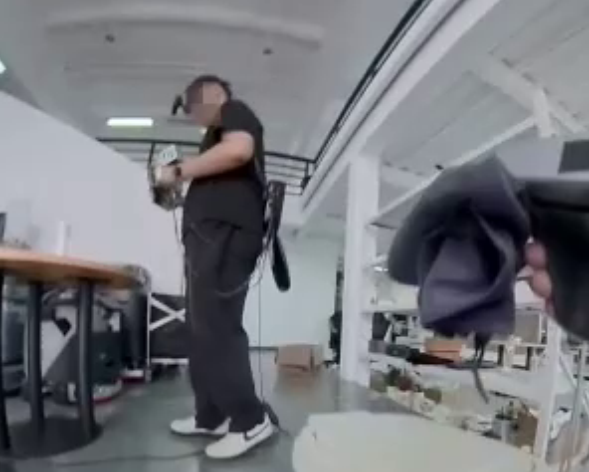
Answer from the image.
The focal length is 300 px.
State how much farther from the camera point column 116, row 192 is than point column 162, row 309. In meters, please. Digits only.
1.03
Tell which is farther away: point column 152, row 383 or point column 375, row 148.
point column 375, row 148
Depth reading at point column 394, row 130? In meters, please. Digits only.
2.84
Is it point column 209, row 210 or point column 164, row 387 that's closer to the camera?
point column 209, row 210
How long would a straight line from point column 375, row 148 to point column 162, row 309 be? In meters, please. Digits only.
2.57
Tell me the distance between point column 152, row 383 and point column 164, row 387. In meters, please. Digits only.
0.21
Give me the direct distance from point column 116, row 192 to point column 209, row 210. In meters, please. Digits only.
2.98
